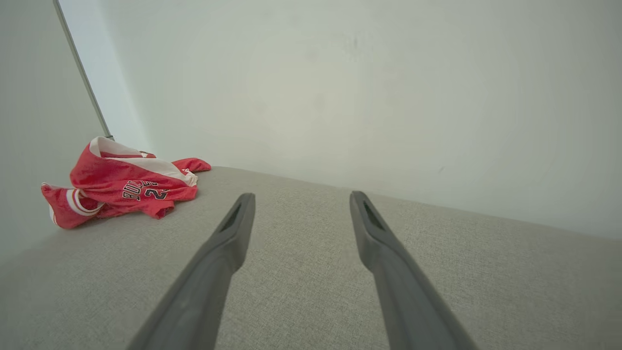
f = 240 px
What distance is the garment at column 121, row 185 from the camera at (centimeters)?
36.5 centimeters or so.
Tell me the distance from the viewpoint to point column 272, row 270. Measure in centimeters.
Point column 272, row 270 sits about 24.6 centimeters away.
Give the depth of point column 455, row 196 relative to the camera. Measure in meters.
Around 0.484 meters.
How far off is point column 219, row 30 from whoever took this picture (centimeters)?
I'd estimate 60.7 centimeters.
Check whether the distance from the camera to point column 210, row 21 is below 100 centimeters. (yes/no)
yes
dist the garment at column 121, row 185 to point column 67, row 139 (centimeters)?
Estimated: 76.0 centimeters.
